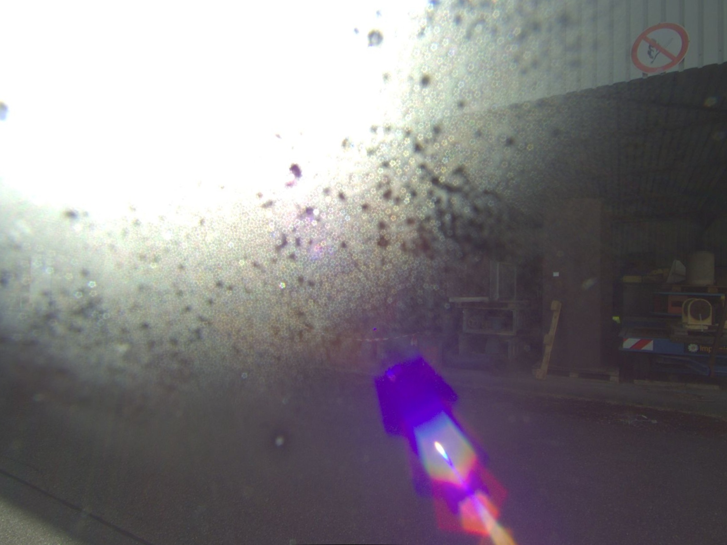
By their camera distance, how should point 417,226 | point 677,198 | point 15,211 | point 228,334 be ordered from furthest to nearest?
point 15,211
point 417,226
point 677,198
point 228,334

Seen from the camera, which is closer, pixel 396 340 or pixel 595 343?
pixel 595 343

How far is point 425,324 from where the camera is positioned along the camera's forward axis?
31.5 ft

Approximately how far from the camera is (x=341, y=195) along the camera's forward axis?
1735cm

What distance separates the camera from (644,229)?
17.9 metres

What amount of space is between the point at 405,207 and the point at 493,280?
9.73 m

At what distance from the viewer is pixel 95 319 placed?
34.6 feet

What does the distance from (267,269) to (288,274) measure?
223cm

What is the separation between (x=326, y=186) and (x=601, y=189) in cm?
931

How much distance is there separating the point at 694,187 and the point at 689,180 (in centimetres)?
83

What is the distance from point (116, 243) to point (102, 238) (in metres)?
0.87

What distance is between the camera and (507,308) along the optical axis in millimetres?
8354

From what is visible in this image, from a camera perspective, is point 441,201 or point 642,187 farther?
point 441,201

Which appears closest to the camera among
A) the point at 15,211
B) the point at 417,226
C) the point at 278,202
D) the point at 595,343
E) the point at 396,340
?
the point at 595,343

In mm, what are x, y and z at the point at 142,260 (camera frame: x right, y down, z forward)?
(-7327, -373, 14506)

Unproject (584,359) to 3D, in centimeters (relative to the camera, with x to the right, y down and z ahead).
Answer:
(335, 127, 689)

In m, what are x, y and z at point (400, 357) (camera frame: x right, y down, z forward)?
(0.66, 1.50, 8.21)

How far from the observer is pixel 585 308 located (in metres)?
6.92

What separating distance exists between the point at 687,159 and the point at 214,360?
1301 cm

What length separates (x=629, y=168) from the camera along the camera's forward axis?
520 inches

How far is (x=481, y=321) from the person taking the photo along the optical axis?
785cm

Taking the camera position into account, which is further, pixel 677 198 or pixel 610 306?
pixel 677 198

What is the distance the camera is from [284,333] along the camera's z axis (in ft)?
38.0
